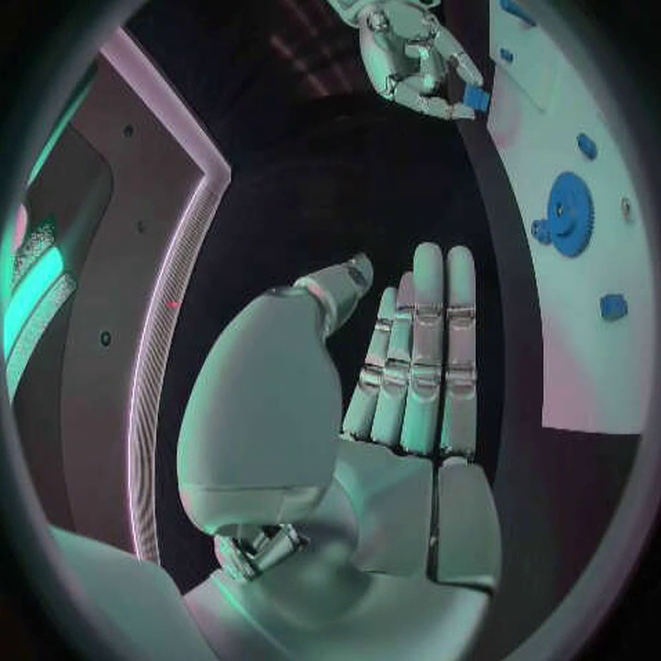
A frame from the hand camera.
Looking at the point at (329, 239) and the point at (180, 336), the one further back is the point at (180, 336).
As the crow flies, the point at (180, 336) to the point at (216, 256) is 20 inches.
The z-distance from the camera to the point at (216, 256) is 44 inches.
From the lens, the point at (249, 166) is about 51 inches away.
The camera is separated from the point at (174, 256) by 43 inches.
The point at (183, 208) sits 44 inches from the camera.
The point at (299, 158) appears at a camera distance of 42 inches.
